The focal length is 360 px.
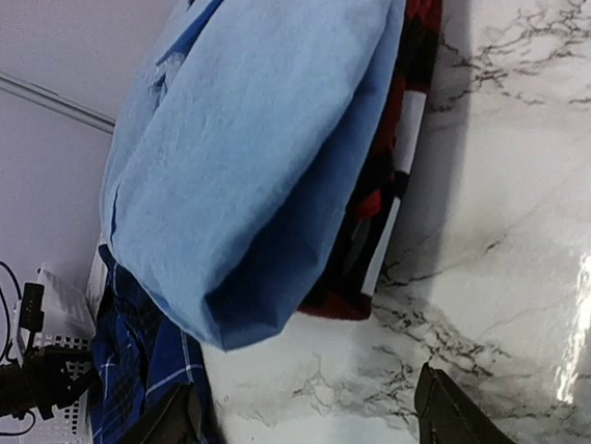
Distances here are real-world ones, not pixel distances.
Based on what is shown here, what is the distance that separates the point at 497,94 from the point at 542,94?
0.020m

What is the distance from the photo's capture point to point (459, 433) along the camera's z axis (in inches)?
2.86

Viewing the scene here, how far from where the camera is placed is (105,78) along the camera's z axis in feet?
2.108

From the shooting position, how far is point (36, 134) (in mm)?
621

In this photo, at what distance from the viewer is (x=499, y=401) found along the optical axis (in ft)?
0.292

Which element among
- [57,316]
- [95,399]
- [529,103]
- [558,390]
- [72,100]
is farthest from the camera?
[72,100]

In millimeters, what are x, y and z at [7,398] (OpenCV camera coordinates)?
(-306, 188, 262)

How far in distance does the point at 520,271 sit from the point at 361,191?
0.192 ft

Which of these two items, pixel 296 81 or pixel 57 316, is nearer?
pixel 296 81

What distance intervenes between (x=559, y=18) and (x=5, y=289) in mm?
894

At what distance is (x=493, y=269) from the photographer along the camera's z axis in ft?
0.345

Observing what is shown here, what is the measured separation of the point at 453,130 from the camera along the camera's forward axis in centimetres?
13.2

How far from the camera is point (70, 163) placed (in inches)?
26.59

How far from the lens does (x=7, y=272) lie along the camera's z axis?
0.582 metres

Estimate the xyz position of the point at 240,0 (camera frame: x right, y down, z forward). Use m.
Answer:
(-0.024, -0.096, 0.134)

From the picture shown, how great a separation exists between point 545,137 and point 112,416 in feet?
1.201

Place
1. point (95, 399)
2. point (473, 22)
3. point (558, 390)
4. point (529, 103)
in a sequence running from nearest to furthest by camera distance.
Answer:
point (558, 390) → point (529, 103) → point (473, 22) → point (95, 399)

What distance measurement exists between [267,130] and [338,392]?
0.349 ft

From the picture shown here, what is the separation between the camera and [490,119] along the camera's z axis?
0.395 feet

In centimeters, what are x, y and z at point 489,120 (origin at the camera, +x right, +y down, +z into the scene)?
(7.5, -3.9, 12.1)

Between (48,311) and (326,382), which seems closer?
(326,382)

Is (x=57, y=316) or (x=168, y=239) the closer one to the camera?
(x=168, y=239)

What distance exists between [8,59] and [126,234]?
28.11 inches
